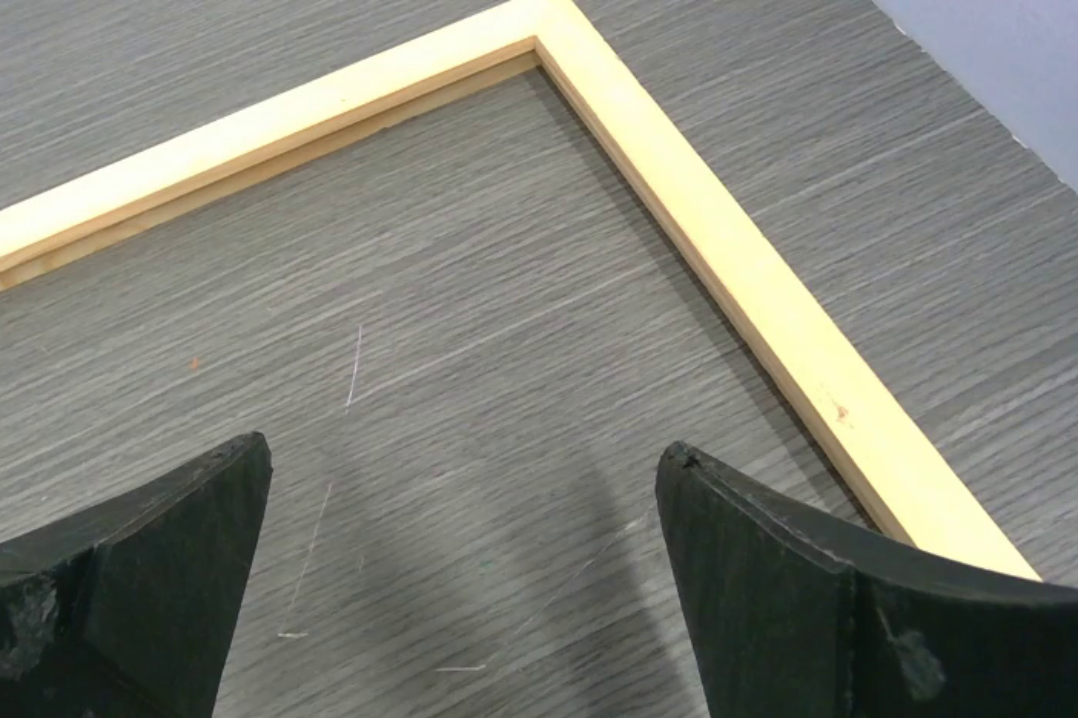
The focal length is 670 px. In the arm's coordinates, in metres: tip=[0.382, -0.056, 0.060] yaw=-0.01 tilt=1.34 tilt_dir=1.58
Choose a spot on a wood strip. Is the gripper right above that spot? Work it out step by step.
Wood strip: pixel (922, 505)
Going straight down, the gripper lands at: (477, 511)
Error right in the image ≈ 0.117 m
Error up in the image ≈ -0.005 m
Image right, in the arm's axes = (cos(yaw), sin(yaw)) = (cos(-0.01), sin(-0.01)) = (1.000, -0.010)
Image up, in the arm's axes = (-sin(yaw), cos(yaw)) = (0.010, 1.000)
Move = error right × image right + error up × image up = 0.117 × (1.000, -0.010) + (-0.005) × (0.010, 1.000) = (0.117, -0.006) m
New position = tip + move = (0.382, -0.056) + (0.117, -0.006) = (0.499, -0.062) m
Length of the move = √(0.117² + (-0.006)²) = 0.117 m
Lined up (within 0.02 m)? 0.117 ≥ 0.02, so no
